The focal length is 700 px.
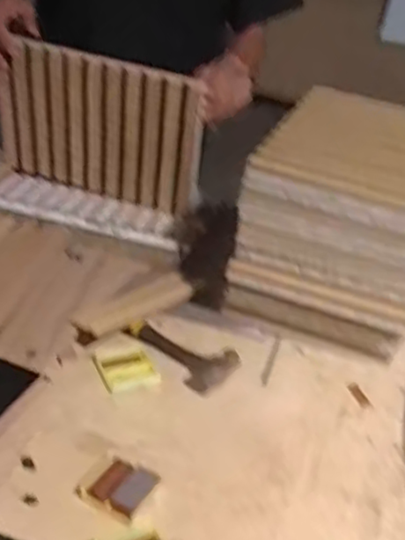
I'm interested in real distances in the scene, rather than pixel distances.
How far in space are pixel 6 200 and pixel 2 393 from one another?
51.9 cm

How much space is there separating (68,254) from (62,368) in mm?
189

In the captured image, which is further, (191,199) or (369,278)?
(191,199)

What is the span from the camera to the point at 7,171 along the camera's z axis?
46.90 inches

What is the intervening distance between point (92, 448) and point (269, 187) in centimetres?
36.5

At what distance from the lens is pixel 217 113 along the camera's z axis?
1051mm

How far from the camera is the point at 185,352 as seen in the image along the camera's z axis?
88.9 centimetres

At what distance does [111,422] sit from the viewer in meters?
0.79

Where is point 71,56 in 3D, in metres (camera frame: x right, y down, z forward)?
(-0.196, -0.318, 1.046)

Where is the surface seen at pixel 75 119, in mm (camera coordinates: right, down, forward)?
(-206, -243, 1128)

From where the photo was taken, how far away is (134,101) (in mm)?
1061

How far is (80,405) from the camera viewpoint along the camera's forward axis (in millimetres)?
801

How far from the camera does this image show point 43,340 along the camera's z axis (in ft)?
2.81

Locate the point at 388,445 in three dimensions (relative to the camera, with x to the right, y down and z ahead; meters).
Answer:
(0.214, 0.203, 0.807)

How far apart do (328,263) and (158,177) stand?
396mm

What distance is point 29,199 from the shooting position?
44.56 inches

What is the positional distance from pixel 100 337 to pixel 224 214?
12.95 inches

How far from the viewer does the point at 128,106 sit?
1.07 meters

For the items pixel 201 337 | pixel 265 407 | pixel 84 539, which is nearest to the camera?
pixel 84 539

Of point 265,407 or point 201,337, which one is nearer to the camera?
point 265,407

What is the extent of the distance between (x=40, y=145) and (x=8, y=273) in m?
0.34

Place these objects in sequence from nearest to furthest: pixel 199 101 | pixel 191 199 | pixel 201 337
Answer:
pixel 201 337 → pixel 199 101 → pixel 191 199

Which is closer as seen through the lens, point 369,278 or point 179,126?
point 369,278
